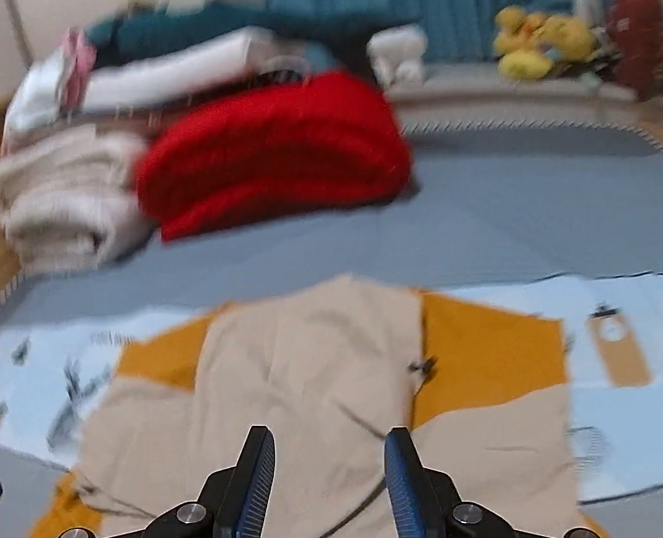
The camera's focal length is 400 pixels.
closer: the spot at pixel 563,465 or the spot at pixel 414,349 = spot at pixel 563,465
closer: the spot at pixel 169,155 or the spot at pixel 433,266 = spot at pixel 433,266
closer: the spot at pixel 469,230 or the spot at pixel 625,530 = spot at pixel 625,530
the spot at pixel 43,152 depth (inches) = 31.8
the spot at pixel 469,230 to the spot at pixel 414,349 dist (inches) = 12.1
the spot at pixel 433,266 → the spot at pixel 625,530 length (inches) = 17.5
